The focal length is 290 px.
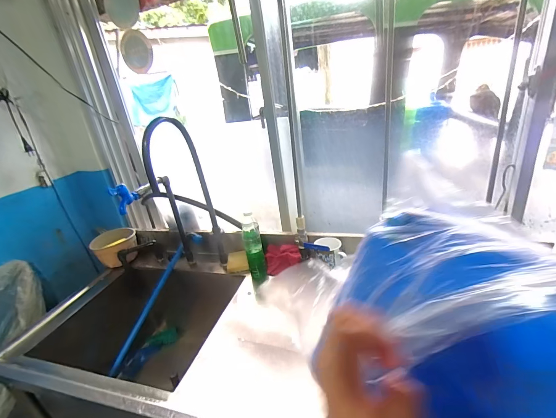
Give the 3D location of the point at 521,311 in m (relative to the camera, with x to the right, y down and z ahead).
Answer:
(0.220, 0.093, 0.262)

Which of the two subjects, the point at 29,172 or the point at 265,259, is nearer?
the point at 265,259

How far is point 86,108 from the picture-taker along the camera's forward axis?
44.08 inches

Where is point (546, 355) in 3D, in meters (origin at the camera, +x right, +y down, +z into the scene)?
(0.242, 0.132, 0.262)

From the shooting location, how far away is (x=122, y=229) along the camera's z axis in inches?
49.61

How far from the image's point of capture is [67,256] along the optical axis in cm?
126.3

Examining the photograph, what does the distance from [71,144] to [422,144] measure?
7.693 feet

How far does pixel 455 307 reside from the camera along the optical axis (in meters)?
0.298

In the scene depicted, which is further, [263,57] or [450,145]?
[450,145]

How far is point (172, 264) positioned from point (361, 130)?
2.697 ft

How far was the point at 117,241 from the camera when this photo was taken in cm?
120.2

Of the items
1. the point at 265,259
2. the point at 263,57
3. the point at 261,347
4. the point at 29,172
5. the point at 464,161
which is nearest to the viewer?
the point at 261,347

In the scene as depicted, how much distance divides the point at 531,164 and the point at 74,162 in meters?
1.536

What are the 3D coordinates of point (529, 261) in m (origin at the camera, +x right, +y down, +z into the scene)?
(0.250, 0.052, 0.288)

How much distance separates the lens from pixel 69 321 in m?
0.958

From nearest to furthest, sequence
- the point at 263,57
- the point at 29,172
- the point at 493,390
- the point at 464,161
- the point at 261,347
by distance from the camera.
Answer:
the point at 493,390 → the point at 261,347 → the point at 263,57 → the point at 29,172 → the point at 464,161

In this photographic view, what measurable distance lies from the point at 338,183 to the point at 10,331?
1.220m

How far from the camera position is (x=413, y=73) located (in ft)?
7.450

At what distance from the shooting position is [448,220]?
0.381 metres

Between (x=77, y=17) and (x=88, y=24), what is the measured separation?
0.126ft

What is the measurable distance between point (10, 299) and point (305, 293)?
3.757 feet

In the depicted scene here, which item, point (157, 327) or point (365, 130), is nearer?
point (365, 130)

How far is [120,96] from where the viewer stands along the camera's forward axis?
3.915 feet
